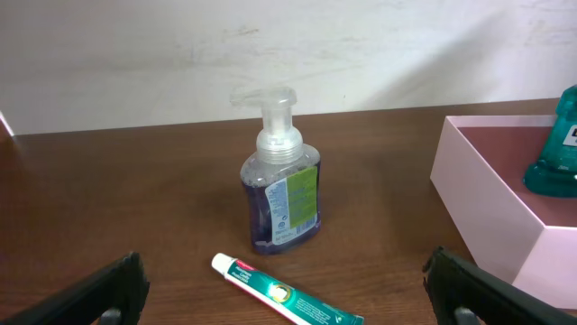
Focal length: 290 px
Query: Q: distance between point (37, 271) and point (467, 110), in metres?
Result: Around 0.727 metres.
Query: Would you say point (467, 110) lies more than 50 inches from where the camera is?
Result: no
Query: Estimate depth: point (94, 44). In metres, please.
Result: Maybe 0.524 metres.
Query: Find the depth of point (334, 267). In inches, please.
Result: The camera is 11.4 inches from point (334, 267).
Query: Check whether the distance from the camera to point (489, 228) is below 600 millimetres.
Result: yes
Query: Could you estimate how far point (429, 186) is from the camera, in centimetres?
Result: 39.1 centimetres or so.
